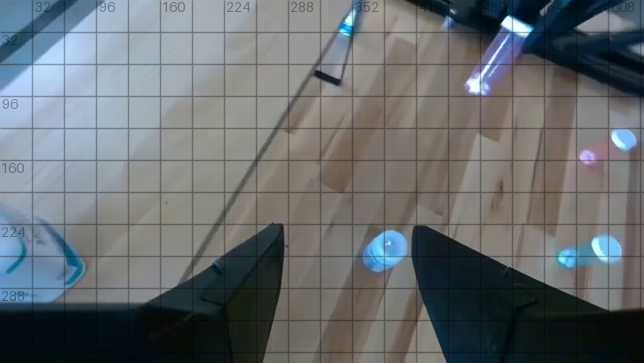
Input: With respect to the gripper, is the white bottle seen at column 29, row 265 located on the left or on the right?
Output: Left.
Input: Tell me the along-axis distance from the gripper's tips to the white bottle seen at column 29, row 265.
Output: 3.7 cm.
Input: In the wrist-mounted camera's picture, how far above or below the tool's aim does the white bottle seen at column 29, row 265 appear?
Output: Down: 3.6 cm.
